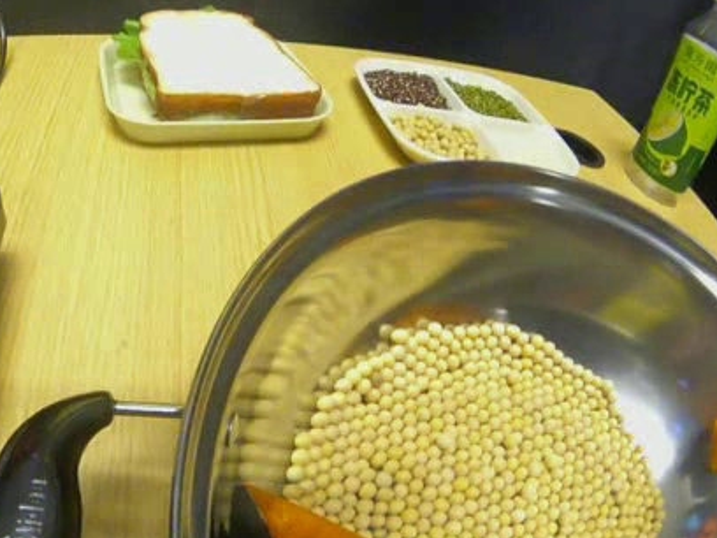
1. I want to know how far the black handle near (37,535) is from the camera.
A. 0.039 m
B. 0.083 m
B.
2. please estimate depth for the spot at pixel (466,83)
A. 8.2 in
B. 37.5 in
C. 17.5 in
C.
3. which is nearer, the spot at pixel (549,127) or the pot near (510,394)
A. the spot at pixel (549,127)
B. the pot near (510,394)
B.
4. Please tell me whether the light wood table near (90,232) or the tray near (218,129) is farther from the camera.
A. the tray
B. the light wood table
A.
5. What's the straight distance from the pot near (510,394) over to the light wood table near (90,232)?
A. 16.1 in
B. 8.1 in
B.
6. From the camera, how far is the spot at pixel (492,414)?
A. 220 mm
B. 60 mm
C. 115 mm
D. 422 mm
A.
